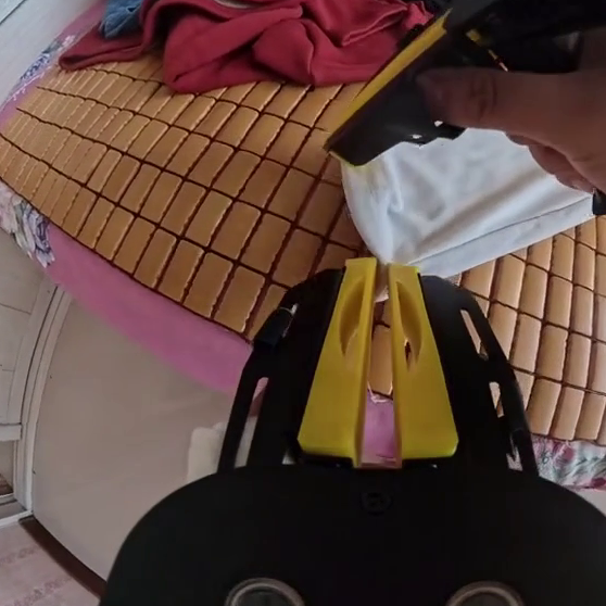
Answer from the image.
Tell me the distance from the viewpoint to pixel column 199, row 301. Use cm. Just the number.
21.0
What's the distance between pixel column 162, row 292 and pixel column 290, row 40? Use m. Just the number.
0.239
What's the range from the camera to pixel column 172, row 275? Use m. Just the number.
0.215
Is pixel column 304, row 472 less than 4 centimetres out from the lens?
No.
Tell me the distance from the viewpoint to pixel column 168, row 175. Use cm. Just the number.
22.9
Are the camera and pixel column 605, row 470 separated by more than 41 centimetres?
No.
